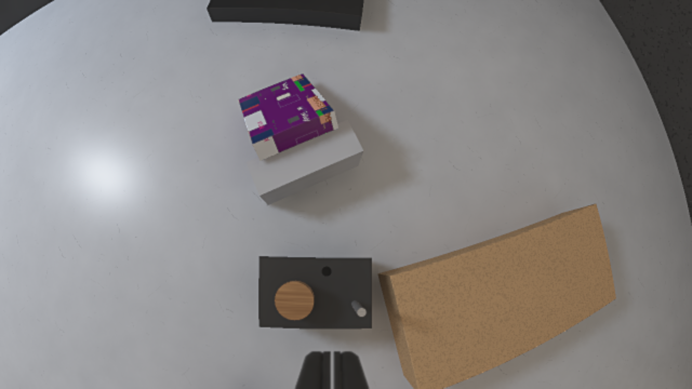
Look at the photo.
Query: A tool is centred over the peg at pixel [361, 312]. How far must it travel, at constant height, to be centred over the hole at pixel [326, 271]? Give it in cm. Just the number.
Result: 3.3
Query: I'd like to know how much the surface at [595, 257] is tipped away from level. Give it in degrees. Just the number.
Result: 0
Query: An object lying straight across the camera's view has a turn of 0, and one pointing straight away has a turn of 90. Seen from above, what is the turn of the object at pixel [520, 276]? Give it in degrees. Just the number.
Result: 14
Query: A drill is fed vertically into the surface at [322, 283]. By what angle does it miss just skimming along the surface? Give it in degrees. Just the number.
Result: 90
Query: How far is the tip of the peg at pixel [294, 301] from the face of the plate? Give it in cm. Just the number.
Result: 1.7
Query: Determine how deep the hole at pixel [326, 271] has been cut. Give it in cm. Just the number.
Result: 1.3
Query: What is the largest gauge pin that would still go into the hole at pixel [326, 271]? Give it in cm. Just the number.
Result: 0.8
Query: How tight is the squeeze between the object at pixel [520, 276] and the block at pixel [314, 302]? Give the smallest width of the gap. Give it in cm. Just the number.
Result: 1.4
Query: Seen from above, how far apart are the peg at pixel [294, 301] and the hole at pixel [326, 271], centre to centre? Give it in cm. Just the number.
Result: 3.1
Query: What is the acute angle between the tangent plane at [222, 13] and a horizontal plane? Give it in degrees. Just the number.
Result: 89
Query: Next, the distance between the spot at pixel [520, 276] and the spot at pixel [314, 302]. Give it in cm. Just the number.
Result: 17.5
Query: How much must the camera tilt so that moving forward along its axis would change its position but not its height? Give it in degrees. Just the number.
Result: 77
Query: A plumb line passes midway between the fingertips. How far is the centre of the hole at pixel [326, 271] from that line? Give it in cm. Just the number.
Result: 2.0
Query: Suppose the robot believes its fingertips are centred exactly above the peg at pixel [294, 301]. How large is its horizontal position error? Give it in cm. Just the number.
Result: 2.3
